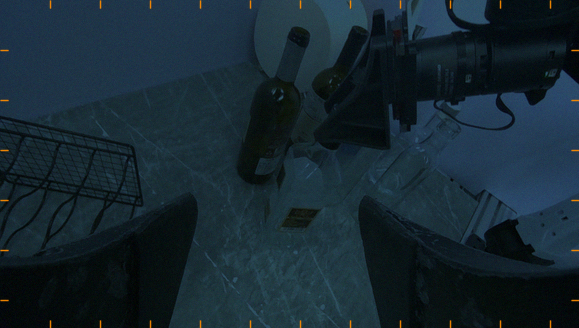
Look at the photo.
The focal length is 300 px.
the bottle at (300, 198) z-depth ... 38.3 cm
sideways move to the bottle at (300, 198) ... 2.0 cm to the right
